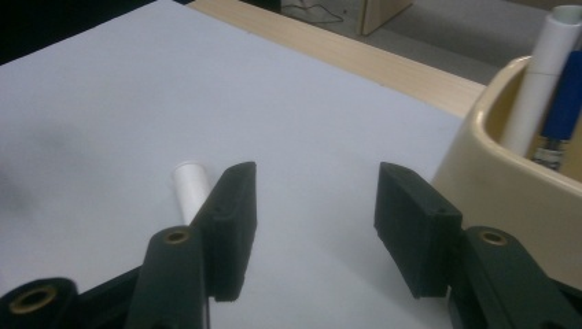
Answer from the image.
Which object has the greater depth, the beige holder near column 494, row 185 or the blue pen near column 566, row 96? the blue pen
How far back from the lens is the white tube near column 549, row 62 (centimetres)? Looks like 13.1 cm.
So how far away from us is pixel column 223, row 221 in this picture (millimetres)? Depth: 69 mm.
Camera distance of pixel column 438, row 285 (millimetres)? Roughly 72 mm from the viewpoint.
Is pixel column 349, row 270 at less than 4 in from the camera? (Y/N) N
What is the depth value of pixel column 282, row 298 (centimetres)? I'd estimate 18.4 cm.
